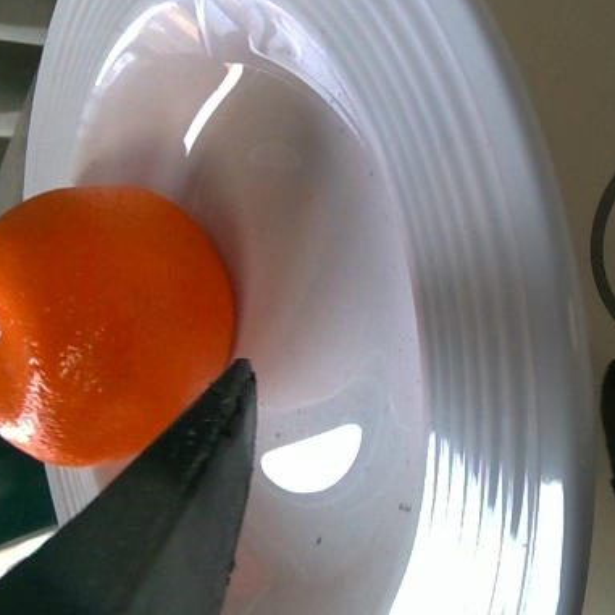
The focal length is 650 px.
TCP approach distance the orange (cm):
4.1
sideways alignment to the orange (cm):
left: 7.1
